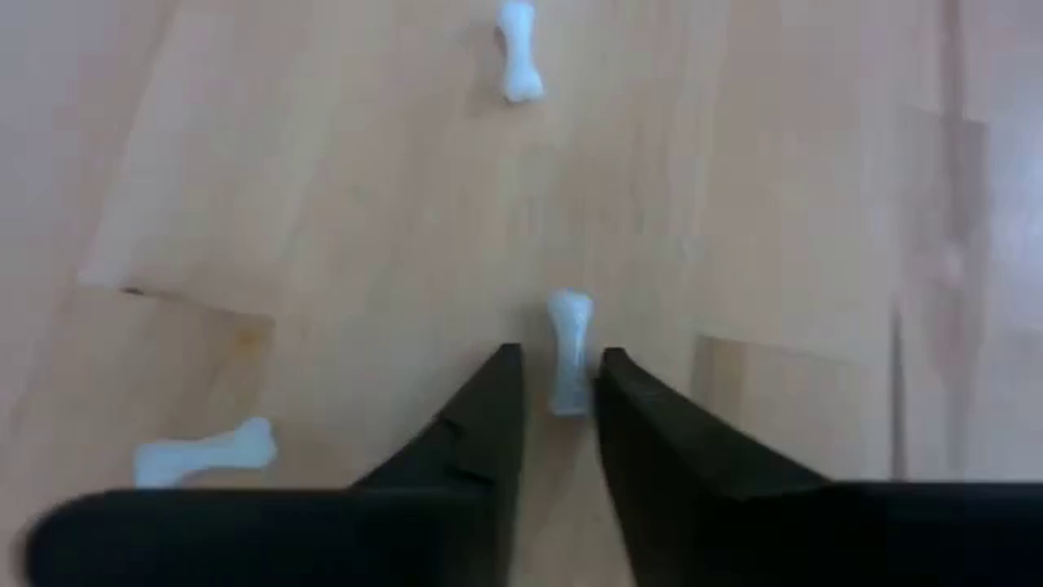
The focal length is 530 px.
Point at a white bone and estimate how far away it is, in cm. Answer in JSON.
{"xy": [240, 449], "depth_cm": 9.6}
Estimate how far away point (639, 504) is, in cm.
8.2
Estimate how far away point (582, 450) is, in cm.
10.1
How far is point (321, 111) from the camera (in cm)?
11.0
